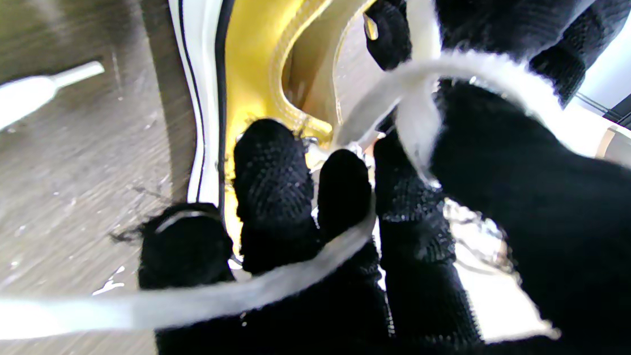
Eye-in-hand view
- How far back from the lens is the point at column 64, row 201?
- 11.5 centimeters.
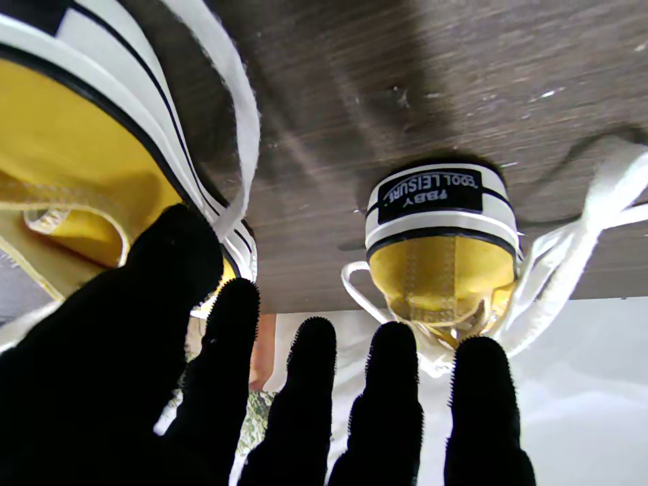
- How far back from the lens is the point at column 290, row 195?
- 18.5 centimeters.
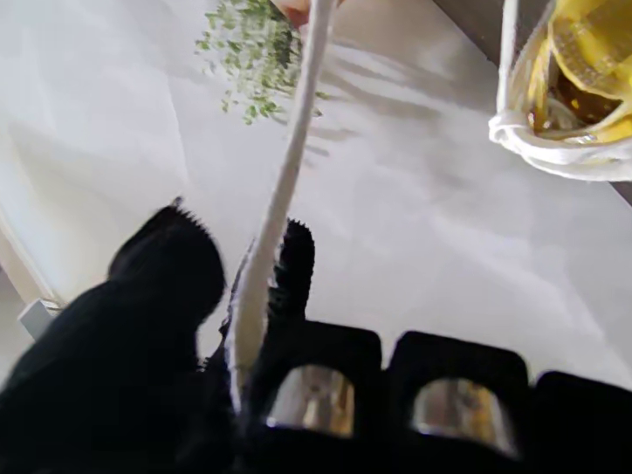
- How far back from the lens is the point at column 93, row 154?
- 58.8 centimeters.
